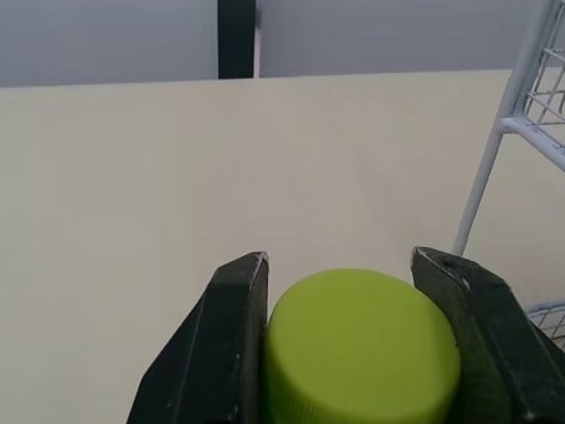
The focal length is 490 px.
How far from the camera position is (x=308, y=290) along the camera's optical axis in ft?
0.275

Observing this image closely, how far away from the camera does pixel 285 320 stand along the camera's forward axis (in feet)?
0.257

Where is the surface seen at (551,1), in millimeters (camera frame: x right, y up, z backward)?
(91, 71, -162)

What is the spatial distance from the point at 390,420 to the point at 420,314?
20mm

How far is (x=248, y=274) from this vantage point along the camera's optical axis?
83mm

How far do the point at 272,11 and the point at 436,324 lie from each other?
26.68 inches

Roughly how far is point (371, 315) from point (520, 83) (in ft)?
0.461

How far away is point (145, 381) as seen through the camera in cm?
6.4

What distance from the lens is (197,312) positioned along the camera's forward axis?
0.073 metres

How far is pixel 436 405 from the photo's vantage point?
0.221 feet

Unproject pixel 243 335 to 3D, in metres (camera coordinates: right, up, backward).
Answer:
(-0.005, -0.017, -0.067)

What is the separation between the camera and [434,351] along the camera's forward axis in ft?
0.241

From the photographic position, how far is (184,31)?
659 mm

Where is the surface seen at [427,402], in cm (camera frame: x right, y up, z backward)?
(2.0, -2.6, -6.7)

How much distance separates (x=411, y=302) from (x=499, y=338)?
18mm

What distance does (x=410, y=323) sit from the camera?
78 mm
